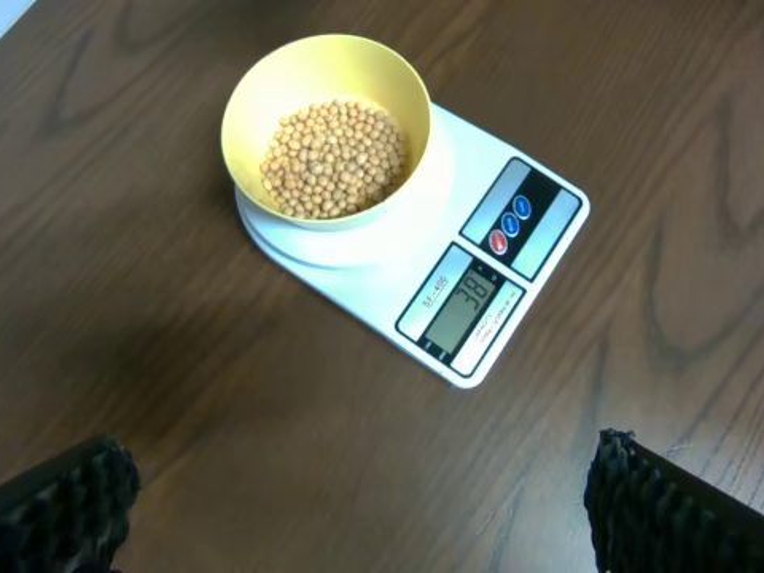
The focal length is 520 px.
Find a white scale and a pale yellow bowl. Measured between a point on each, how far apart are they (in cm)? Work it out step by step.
White scale: at (436, 272), depth ≈ 31.9 cm
Pale yellow bowl: at (323, 69), depth ≈ 31.8 cm
Offset across the image ≈ 14.4 cm
Depth offset = 31.9 - 31.8 = 0.1 cm
Total distance = sqrt(offset across the image^2 + depth offset^2) = sqrt(14.4^2 + 0.1^2) = 14.4 cm
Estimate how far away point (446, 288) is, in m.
0.317
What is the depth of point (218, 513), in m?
0.306
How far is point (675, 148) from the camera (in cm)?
35.5
